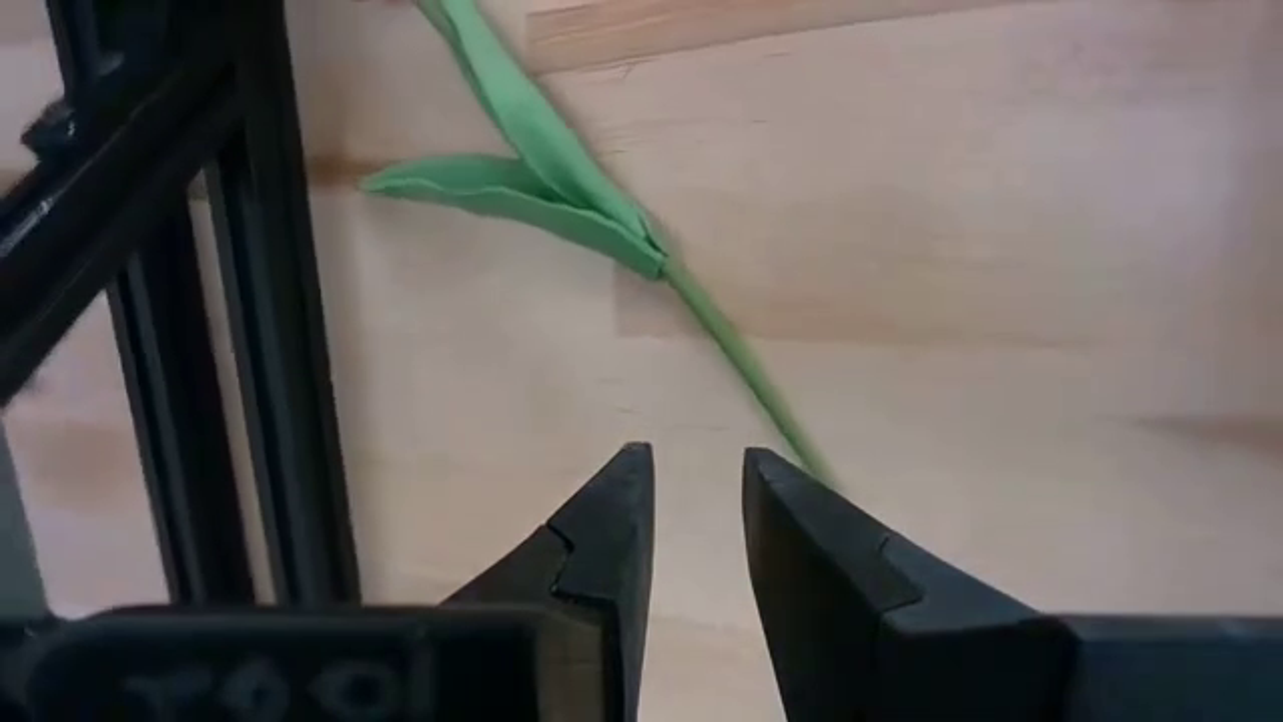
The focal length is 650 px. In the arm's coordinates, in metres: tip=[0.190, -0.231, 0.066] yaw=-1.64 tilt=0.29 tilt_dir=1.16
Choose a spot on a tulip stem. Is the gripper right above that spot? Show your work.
Tulip stem: at (746, 378)
Going straight down, the gripper lands at: (755, 373)
Gap right in the image ≈ -0.002 m
Gap up in the image ≈ -0.001 m
Image right, in the arm's axes = (cos(yaw), sin(yaw)) = (cos(-1.64), sin(-1.64)) = (-0.069, -0.998)
Image up, in the arm's axes = (-sin(yaw), cos(yaw)) = (0.998, -0.069)
Move = gap right × image right + gap up × image up = -0.002 × (-0.069, -0.998) + (-0.001) × (0.998, -0.069) = (-0.001, 0.002) m
Goal = tip + move = (0.190, -0.231) + (-0.001, 0.002) = (0.189, -0.229) m
Length of the move = √((-0.001)² + 0.002²) = 0.002 m
Lined up (within 0.02 m)? 0.002 < 0.02, so yes
